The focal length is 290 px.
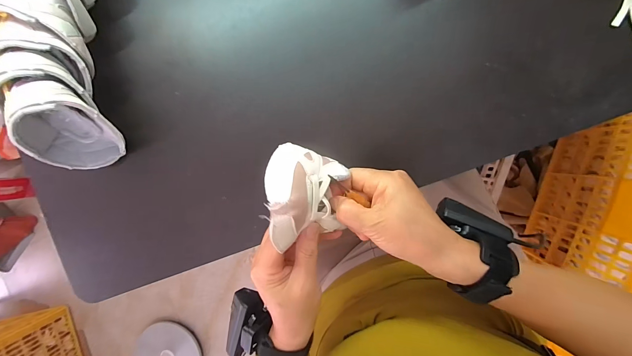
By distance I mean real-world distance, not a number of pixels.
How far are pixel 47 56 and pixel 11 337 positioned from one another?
1.396 m

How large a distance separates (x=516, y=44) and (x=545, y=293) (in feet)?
0.794

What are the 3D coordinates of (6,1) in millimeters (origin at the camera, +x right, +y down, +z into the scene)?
(-309, -176, 286)

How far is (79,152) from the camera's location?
1.144ft

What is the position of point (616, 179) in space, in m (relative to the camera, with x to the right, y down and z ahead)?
(0.519, 0.003, 0.494)

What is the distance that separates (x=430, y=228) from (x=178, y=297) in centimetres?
125.0

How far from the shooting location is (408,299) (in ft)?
1.154

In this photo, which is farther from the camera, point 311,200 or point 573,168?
point 573,168

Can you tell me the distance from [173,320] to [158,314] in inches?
3.05

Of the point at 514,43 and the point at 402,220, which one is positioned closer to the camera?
the point at 402,220

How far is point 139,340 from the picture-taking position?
1.240 meters

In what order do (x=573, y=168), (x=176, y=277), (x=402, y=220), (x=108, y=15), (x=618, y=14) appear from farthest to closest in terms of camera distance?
(x=176, y=277), (x=573, y=168), (x=108, y=15), (x=618, y=14), (x=402, y=220)

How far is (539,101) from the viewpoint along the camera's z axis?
0.288 metres

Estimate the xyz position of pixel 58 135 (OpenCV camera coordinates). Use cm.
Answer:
(-29.9, -4.9, 33.2)

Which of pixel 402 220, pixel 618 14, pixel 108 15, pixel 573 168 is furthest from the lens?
pixel 573 168

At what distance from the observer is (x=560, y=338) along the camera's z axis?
0.251 meters

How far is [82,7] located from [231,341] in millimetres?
410

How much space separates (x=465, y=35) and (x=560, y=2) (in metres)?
0.089

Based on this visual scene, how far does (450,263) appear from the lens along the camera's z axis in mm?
236

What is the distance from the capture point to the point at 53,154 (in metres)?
0.328

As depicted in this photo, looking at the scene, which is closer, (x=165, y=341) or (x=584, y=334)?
(x=584, y=334)

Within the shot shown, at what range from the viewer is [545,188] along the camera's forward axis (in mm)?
661

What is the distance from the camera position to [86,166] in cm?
34.4
